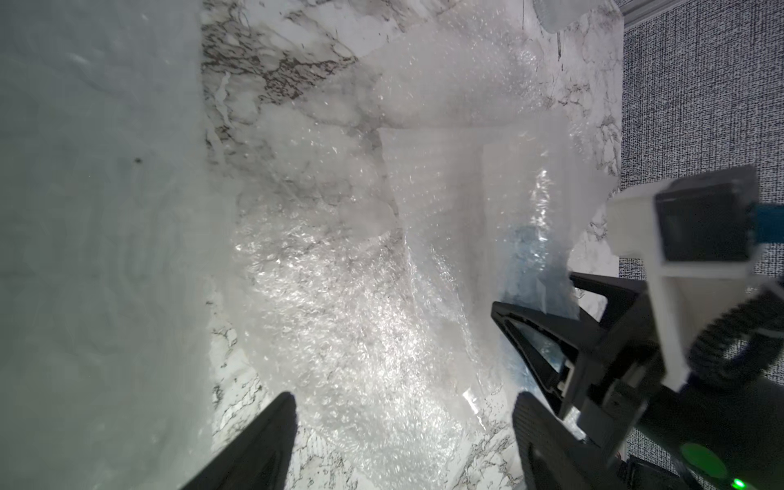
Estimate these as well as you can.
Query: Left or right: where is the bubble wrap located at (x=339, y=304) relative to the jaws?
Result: The answer is left.
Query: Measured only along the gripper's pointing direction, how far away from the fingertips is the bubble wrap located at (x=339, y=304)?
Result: I'd say 0.092 metres.
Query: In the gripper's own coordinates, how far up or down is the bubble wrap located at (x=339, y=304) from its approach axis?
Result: Move 0.030 metres down.
